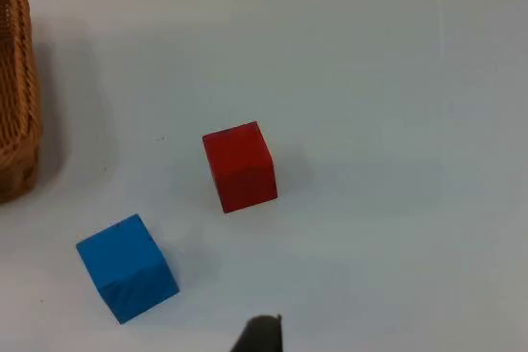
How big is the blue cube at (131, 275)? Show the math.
Real size ≈ 6.6 cm
Edges: (105, 229), (149, 307)
Size in the image = √((149 − 105)² + (307 − 229)²) = 90 px
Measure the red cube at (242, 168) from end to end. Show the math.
Real size ≈ 6.6 cm
Edges: (230, 129), (253, 204)
Size in the image = √((253 − 230)² + (204 − 129)²) = 78 px
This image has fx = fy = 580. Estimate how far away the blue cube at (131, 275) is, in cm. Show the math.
Depth = focal length × real size ÷ size in the image = 580 × 6.6 ÷ 90 = 42.5 cm
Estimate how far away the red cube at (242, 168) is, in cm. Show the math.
Depth = focal length × real size ÷ size in the image = 580 × 6.6 ÷ 78 = 49.1 cm
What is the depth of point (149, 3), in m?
0.713
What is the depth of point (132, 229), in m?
0.433
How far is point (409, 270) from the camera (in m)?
0.452
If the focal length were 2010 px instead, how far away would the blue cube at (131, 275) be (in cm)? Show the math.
Depth = focal length × real size ÷ size in the image = 2010 × 6.6 ÷ 90 = 147.4 cm
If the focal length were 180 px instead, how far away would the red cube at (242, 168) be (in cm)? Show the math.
Depth = focal length × real size ÷ size in the image = 180 × 6.6 ÷ 78 = 15.2 cm
